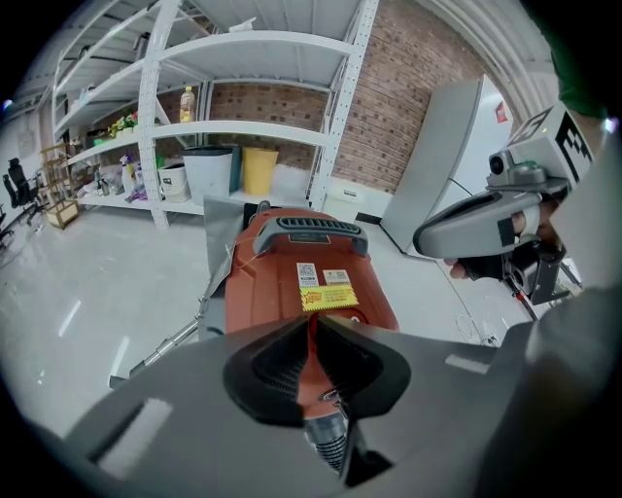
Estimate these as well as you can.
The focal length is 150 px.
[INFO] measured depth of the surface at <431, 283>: 0.86 meters
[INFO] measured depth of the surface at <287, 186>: 1.21 meters
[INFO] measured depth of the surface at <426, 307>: 0.68 meters
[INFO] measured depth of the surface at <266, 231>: 0.14 meters
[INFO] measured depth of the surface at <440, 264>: 1.09 meters
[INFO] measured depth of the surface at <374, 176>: 1.22 meters
